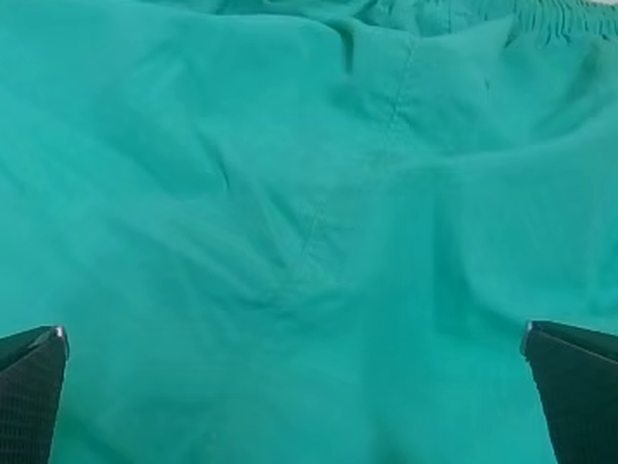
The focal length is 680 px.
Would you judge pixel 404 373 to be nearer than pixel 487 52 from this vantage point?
Yes

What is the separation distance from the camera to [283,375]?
0.156 m

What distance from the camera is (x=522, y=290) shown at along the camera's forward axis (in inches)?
7.11

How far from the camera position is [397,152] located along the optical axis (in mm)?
201

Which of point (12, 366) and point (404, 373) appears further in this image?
point (404, 373)

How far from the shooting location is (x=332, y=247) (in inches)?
6.98

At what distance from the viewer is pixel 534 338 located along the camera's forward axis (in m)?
0.107

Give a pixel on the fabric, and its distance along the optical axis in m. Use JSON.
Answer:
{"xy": [296, 128], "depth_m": 0.204}

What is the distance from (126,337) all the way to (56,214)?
1.74 inches

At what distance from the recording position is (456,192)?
190mm

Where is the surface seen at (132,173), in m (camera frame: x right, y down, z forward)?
(-0.050, -0.016, 0.191)

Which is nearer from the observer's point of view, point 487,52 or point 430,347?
point 430,347

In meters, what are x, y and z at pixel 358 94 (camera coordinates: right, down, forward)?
(0.014, -0.042, 0.215)

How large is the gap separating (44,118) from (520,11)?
17.1 cm

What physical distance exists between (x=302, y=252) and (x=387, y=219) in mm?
25

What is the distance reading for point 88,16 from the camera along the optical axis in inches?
8.51

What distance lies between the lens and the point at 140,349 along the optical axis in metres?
0.156

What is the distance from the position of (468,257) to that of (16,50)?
151 millimetres
